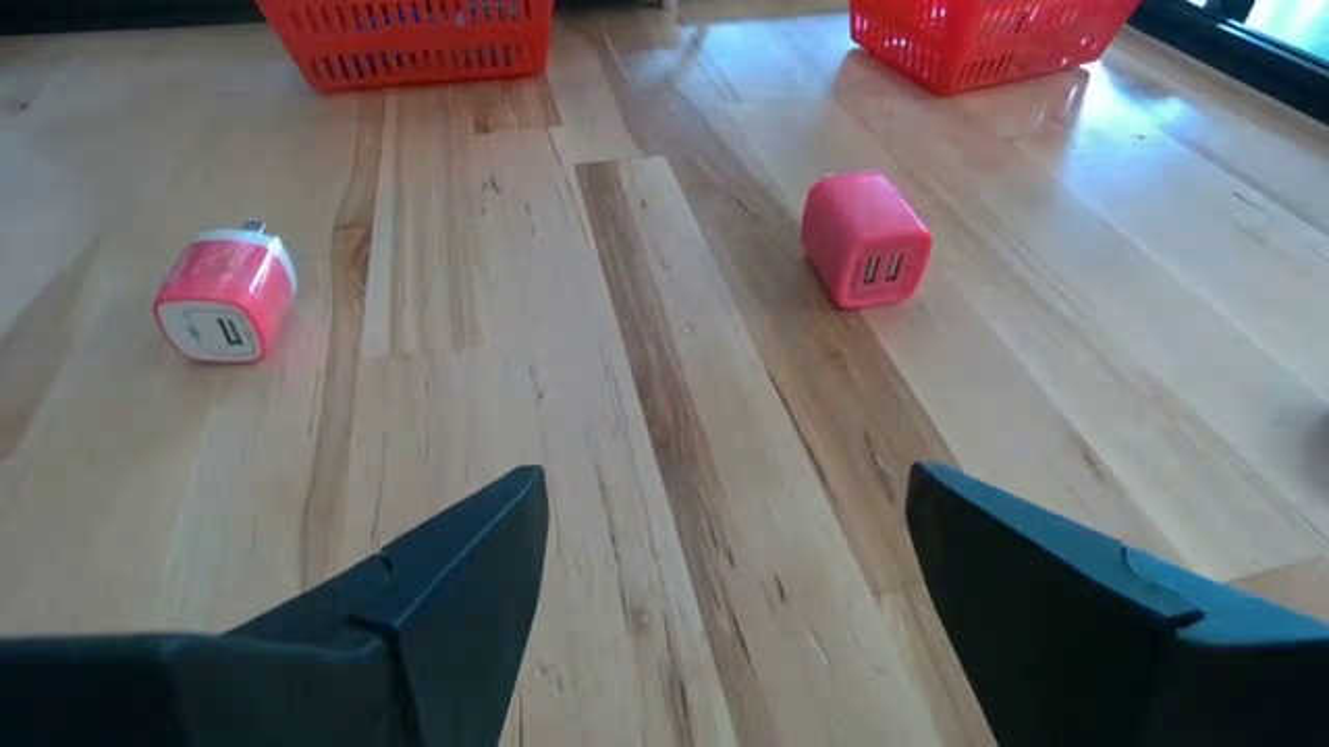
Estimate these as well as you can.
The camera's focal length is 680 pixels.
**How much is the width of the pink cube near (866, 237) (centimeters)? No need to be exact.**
5 centimeters

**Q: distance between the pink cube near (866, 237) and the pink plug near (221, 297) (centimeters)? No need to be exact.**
20 centimeters

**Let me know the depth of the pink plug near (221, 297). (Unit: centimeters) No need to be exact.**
20 centimeters

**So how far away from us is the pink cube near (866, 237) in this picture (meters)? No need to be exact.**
0.23 meters

